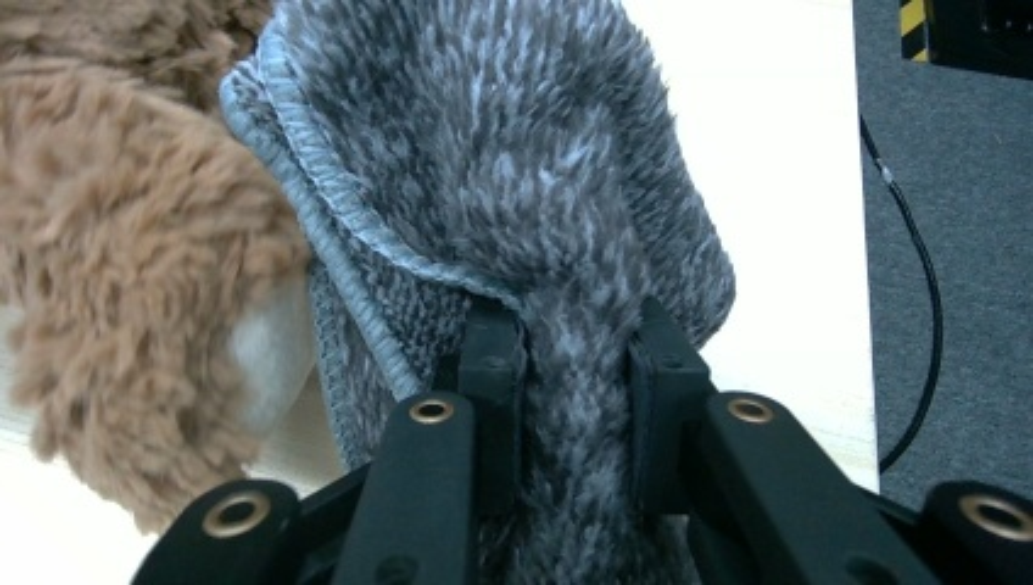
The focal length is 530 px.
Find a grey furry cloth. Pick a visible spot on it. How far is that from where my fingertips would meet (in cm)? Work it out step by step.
Where the fingertips would meet: pixel (557, 333), depth ≈ 11.2 cm
Grey furry cloth: pixel (456, 127), depth ≈ 8.4 cm
Forward = object depth − fingertip depth = 8.4 − 11.2 = -2.8 cm
Right of the fingertips ≈ -1.8 cm
Down from the fingertips ≈ -3.5 cm
Total distance = √(forward² + right² + down²) = √((-2.8)² + (-1.8)² + (-3.5)²) = 4.8 cm
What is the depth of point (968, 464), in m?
0.817
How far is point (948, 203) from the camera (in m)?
1.003
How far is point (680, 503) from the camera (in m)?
0.081
